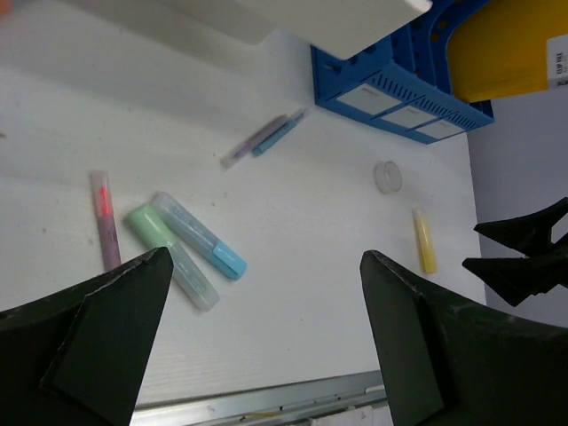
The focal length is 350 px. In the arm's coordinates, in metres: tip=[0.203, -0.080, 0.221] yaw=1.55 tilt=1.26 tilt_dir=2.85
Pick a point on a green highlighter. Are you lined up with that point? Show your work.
Green highlighter: at (145, 221)
Spot straight below the gripper: (121, 284)
Error right in the image: about 0.009 m
Error up in the image: about 0.055 m
Image right, in the arm's axes = (cos(yaw), sin(yaw)) = (cos(1.55), sin(1.55)) = (0.021, 1.000)
Image up, in the arm's axes = (-sin(yaw), cos(yaw)) = (-1.000, 0.021)
Move = error right * image right + error up * image up = 0.009 * (0.021, 1.000) + 0.055 * (-1.000, 0.021) = (-0.055, 0.010) m
Goal = tip + move = (0.203, -0.080) + (-0.055, 0.010) = (0.148, -0.070) m
Length of the move = sqrt((-0.055)^2 + 0.010^2) = 0.056 m
Lined up (within 0.02 m)? 0.056 >= 0.02, so no
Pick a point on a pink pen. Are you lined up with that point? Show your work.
Pink pen: at (99, 177)
Spot straight below the gripper: (121, 284)
Error right in the image: about -0.031 m
Error up in the image: about 0.090 m
Image right, in the arm's axes = (cos(yaw), sin(yaw)) = (cos(1.55), sin(1.55)) = (0.021, 1.000)
Image up, in the arm's axes = (-sin(yaw), cos(yaw)) = (-1.000, 0.021)
Move = error right * image right + error up * image up = -0.031 * (0.021, 1.000) + 0.090 * (-1.000, 0.021) = (-0.091, -0.029) m
Goal = tip + move = (0.203, -0.080) + (-0.091, -0.029) = (0.112, -0.109) m
Length of the move = sqrt((-0.091)^2 + (-0.029)^2) = 0.096 m
Lined up (within 0.02 m)? 0.096 >= 0.02, so no
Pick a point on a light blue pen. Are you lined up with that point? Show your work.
Light blue pen: at (300, 114)
Spot straight below the gripper: (121, 284)
Error right in the image: about 0.197 m
Error up in the image: about 0.237 m
Image right, in the arm's axes = (cos(yaw), sin(yaw)) = (cos(1.55), sin(1.55)) = (0.021, 1.000)
Image up, in the arm's axes = (-sin(yaw), cos(yaw)) = (-1.000, 0.021)
Move = error right * image right + error up * image up = 0.197 * (0.021, 1.000) + 0.237 * (-1.000, 0.021) = (-0.233, 0.202) m
Goal = tip + move = (0.203, -0.080) + (-0.233, 0.202) = (-0.030, 0.122) m
Length of the move = sqrt((-0.233)^2 + 0.202^2) = 0.308 m
Lined up (within 0.02 m)? 0.308 >= 0.02, so no
